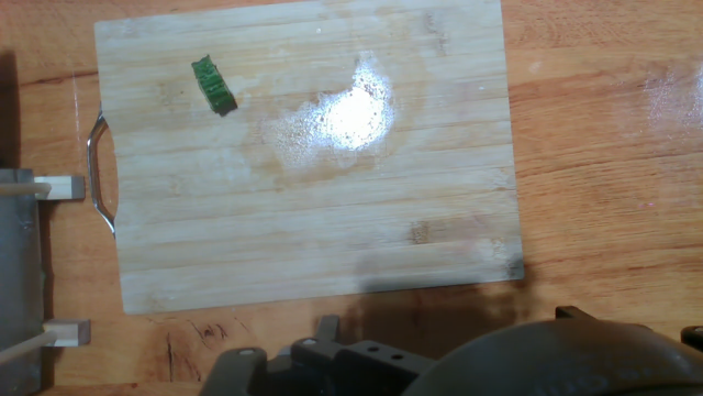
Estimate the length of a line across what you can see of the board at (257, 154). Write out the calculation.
Real size ≈ 32.3 cm
Edges: (118, 167), (510, 131)
Size in the image = √((510 − 118)² + (167 − 131)²) = 394 px
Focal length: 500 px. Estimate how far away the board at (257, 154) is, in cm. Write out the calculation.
Distance = focal length × real size / size in the image = 500 × 32.3 / 394 = 41.0 cm
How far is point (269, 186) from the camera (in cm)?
41.0
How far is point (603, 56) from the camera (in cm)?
42.3
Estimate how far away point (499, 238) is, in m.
0.41
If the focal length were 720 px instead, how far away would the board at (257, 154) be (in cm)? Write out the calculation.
Distance = focal length × real size / size in the image = 720 × 32.3 / 394 = 59.0 cm
